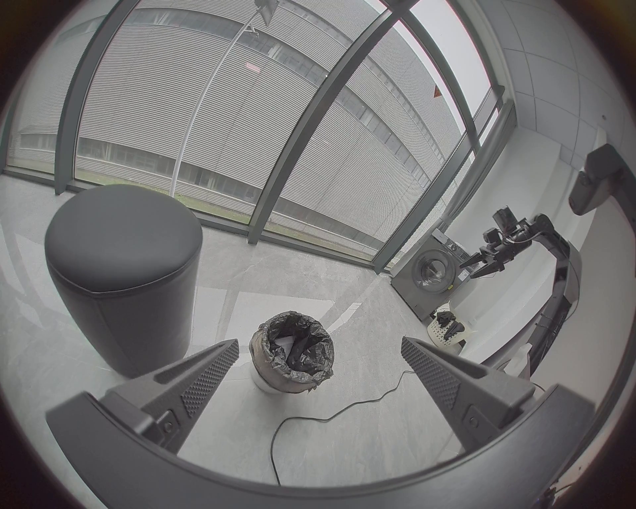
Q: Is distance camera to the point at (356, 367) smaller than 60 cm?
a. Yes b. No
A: b.
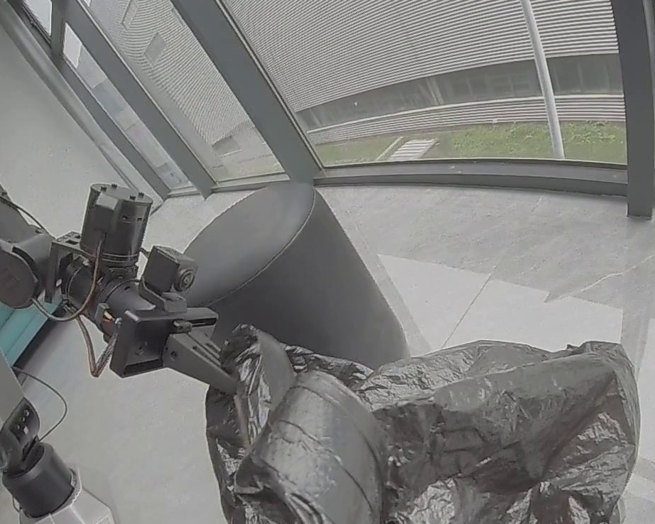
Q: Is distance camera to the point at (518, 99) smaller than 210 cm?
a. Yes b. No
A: a.
